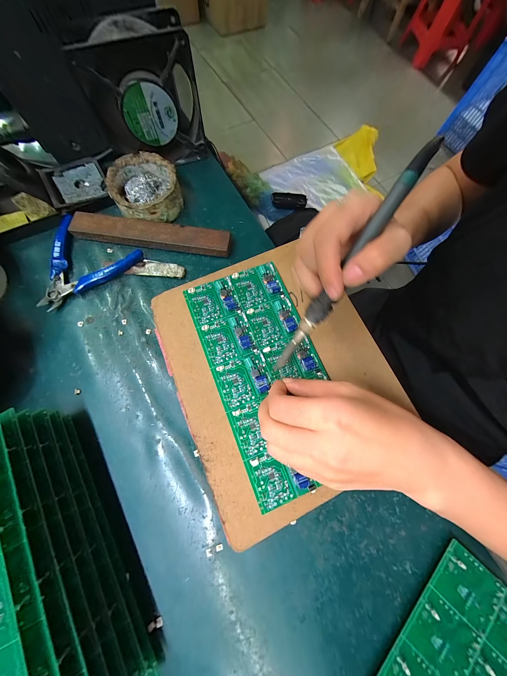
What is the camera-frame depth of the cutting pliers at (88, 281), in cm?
27.3
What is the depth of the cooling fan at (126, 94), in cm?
26.6
